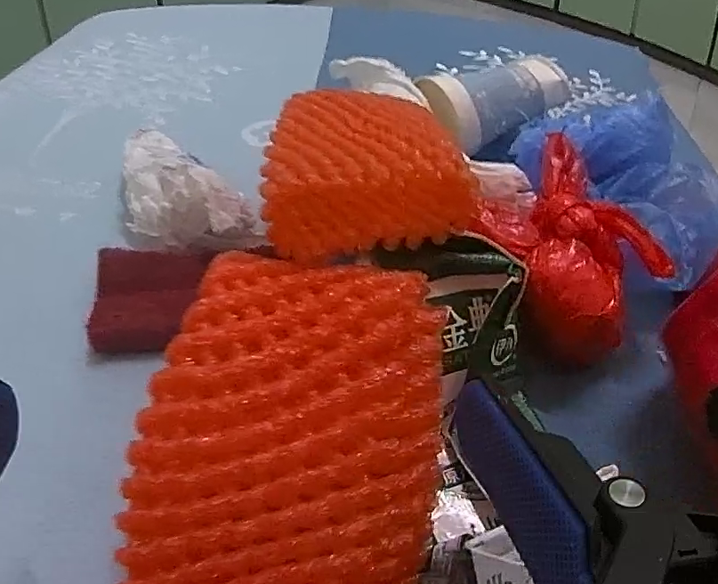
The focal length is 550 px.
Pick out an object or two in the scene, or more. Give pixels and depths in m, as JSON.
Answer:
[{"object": "crumpled white plastic wrapper", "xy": [175, 194], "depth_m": 0.211}]

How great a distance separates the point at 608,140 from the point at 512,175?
4.8 centimetres

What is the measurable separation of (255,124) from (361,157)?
19.4 centimetres

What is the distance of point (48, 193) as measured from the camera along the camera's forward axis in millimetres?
265

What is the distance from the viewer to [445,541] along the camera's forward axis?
14.4 cm

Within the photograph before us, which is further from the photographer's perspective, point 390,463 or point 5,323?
point 5,323

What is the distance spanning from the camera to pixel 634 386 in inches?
7.86

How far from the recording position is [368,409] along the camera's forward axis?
123mm

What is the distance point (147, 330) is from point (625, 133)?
0.22m

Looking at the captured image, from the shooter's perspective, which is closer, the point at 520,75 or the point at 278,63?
the point at 520,75

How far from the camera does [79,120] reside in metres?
0.32

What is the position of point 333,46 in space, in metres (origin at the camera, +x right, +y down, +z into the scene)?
(-0.016, -0.203, 0.424)

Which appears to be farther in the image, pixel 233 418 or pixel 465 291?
pixel 465 291

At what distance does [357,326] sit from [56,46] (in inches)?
18.57

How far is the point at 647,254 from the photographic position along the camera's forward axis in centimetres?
18.9

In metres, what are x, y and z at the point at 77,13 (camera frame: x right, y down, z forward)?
(-0.837, -0.852, 1.350)

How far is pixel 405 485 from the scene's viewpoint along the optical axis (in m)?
0.12

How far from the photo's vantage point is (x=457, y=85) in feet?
0.88
